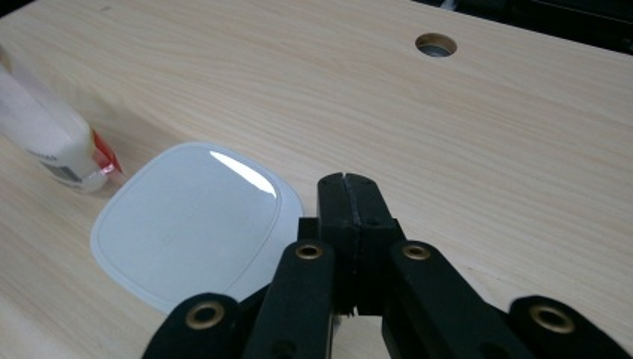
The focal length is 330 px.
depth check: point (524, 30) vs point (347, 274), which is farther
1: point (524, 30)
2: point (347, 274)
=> 1
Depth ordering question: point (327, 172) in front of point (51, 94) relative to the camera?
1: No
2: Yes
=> 1
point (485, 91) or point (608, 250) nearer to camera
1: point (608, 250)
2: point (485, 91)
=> 1
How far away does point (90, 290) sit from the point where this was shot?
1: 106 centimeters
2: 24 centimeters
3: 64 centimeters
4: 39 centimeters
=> 2
